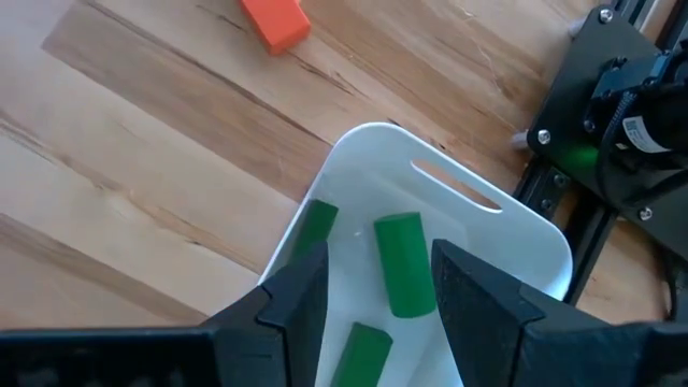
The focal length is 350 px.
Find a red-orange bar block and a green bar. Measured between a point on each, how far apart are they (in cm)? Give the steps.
Red-orange bar block: at (277, 17), depth: about 21.2 cm
Green bar: at (369, 343), depth: about 22.3 cm
Gap in the image plane: about 21.1 cm
Depth gap = 22.3 - 21.2 = 1.1 cm
Total distance = sqrt(gap in the image plane^2 + depth gap^2) = sqrt(21.1^2 + 1.1^2) = 21.1 cm
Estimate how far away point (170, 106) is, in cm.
21.1
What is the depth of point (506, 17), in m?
0.268
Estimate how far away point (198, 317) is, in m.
0.214
